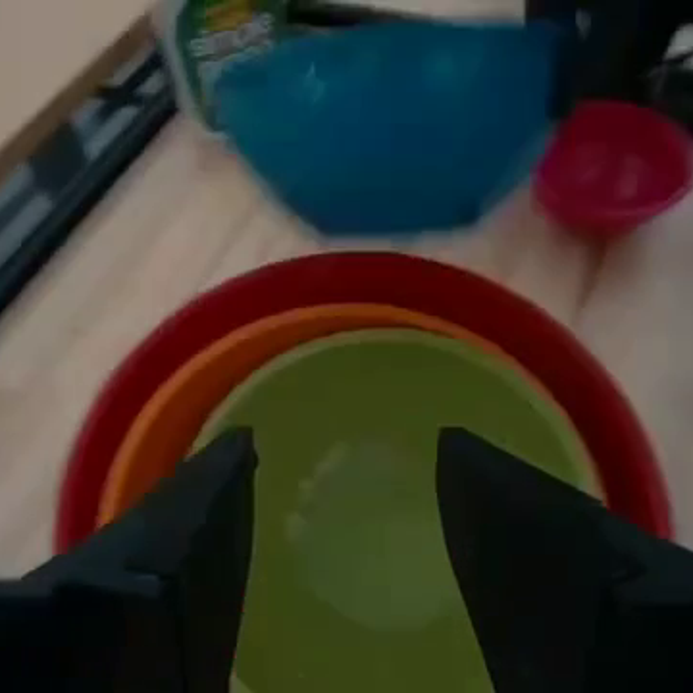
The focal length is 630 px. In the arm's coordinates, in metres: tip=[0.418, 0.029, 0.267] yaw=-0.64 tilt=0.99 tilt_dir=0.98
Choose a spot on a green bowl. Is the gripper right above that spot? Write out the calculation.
Green bowl: at (357, 622)
Where the gripper would land: (365, 672)
Error right in the image ≈ -0.002 m
Error up in the image ≈ 0.023 m
Image right, in the arm's axes = (cos(yaw), sin(yaw)) = (cos(-0.64), sin(-0.64)) = (0.802, -0.597)
Image up, in the arm's axes = (-sin(yaw), cos(yaw)) = (0.597, 0.802)
Move = error right × image right + error up × image up = -0.002 × (0.802, -0.597) + 0.023 × (0.597, 0.802) = (0.012, 0.020) m
Goal = tip + move = (0.418, 0.029) + (0.012, 0.020) = (0.430, 0.049) m
Length of the move = √(0.012² + 0.020²) = 0.023 m
Lined up (within 0.02 m)? 0.023 ≥ 0.02, so no
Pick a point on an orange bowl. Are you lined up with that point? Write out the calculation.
Orange bowl: at (164, 432)
Where the gripper would land: (365, 672)
Error right in the image ≈ -0.092 m
Error up in the image ≈ 0.101 m
Image right, in the arm's axes = (cos(yaw), sin(yaw)) = (cos(-0.64), sin(-0.64)) = (0.802, -0.597)
Image up, in the arm's axes = (-sin(yaw), cos(yaw)) = (0.597, 0.802)
Move = error right × image right + error up × image up = -0.092 × (0.802, -0.597) + 0.101 × (0.597, 0.802) = (-0.013, 0.136) m
Goal = tip + move = (0.418, 0.029) + (-0.013, 0.136) = (0.405, 0.165) m
Length of the move = √((-0.013)² + 0.136²) = 0.137 m
Lined up (within 0.02 m)? 0.137 ≥ 0.02, so no
